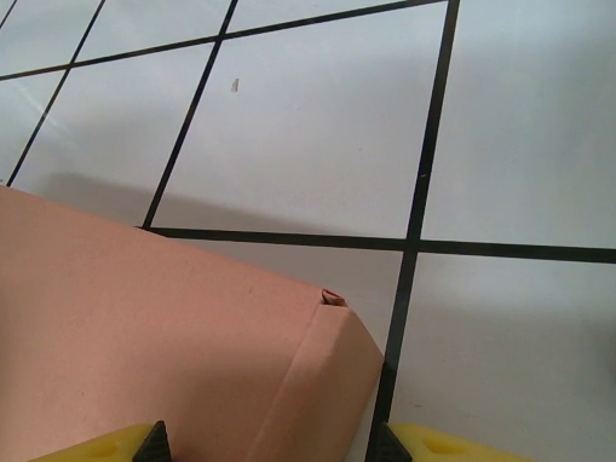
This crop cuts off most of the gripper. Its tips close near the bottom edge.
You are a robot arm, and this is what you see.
**How far left or right of the fingertips is the box at (42, 327)?**
left: 6.0 centimeters

**How far does the hand have to reach forward to get level with the box at (42, 327)?**
3.7 centimeters

